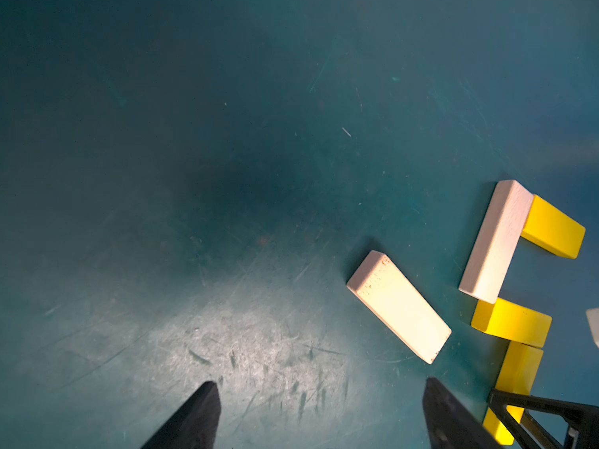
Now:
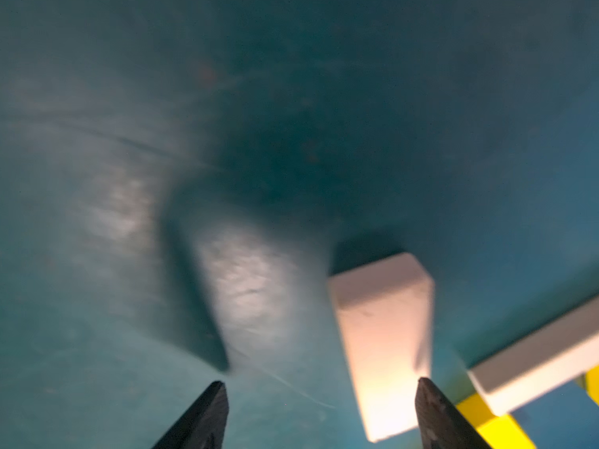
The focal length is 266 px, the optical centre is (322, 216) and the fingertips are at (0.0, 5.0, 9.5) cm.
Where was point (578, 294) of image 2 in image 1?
[480, 210]
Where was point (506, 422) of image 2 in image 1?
[508, 306]
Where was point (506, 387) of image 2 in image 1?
[478, 283]
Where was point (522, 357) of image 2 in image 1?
[476, 261]
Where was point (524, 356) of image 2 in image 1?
[476, 259]
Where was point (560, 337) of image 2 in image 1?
[485, 237]
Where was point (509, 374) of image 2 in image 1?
[475, 275]
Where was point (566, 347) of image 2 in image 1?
[490, 241]
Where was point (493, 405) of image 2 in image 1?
[484, 297]
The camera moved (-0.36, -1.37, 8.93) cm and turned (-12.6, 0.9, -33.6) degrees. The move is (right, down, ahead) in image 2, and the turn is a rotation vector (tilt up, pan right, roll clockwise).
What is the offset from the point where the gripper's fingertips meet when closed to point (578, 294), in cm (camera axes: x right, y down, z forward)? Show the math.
Same point in image 1: (480, 210)
Lens distortion: small
Without the rotation = (480, 210) rotated by (12.6, -0.9, 33.6) degrees = (467, 241)
Shift in x = 467 - 578 = -111 px
Pixels from centre = 467 - 322 = 145 px
Depth = (focal length * move right - pixels from centre * move ahead) / shift = (266 * (-0.36) - 145 * 8.93) / (-111) = (-95.76 - 1294.85) / (-111) = -1390.61 / (-111) = 12.5 cm
Right of the camera: about 12.1 cm
Down from the camera: about 3.5 cm
From the fingertips = (right, down, depth) - fingertips = (12.1, 3.5, 12.5) - (0.0, 5.0, 9.5) = (12.1, -1.5, 3.0) cm
Is that point where the fingertips would close? no
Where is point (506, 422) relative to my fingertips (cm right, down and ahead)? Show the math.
Same point in image 1: (508, 306)
Lens distortion: small
Without the rotation = (508, 306) rotated by (12.6, -0.9, 33.6) degrees = (430, 324)
Shift in y = 324 - 422 = -98 px
Pixels from centre = 324 - 216 = 108 px
Depth = (focal length * move down - pixels from centre * move ahead) / shift = (266 * (-1.37) - 108 * 8.93) / (-98) = (-364.42 - 964.44) / (-98) = -1328.86 / (-98) = 13.6 cm
Right of the camera: about 9.5 cm
Down from the camera: about 9.9 cm
From the fingertips = (right, down, depth) - fingertips = (9.5, 9.9, 13.6) - (0.0, 5.0, 9.5) = (9.5, 4.9, 4.1) cm
Is that point where the fingertips would close? no
